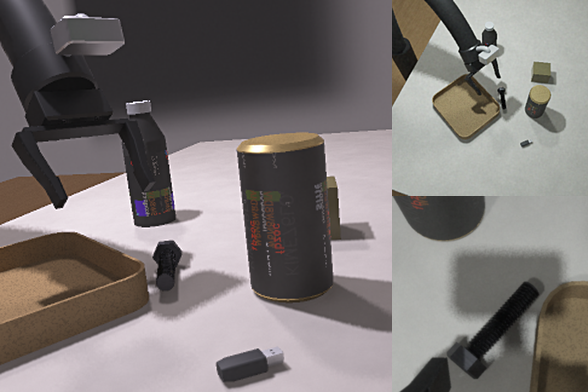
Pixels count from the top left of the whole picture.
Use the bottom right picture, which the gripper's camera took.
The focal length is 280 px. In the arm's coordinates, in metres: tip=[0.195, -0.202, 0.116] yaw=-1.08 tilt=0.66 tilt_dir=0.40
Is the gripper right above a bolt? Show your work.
Bolt: pixel (492, 331)
Where the gripper would land if lowered vertically: (530, 383)
Offset right in the picture ~ -0.027 m
Offset up in the picture ~ 0.035 m
Picture right, in the arm's axes = (cos(yaw), sin(yaw)) = (cos(-1.08), sin(-1.08)) = (0.471, -0.882)
Picture up, in the arm's axes = (-sin(yaw), cos(yaw)) = (0.882, 0.471)
Move = offset right * picture right + offset up * picture up = -0.027 * (0.471, -0.882) + 0.035 * (0.882, 0.471) = (0.018, 0.040) m
New position = tip + move = (0.195, -0.202) + (0.018, 0.040) = (0.213, -0.162) m
Length of the move = sqrt(0.018**2 + 0.040**2) = 0.044 m
Lined up (within 0.02 m)? 0.044 >= 0.02, so no
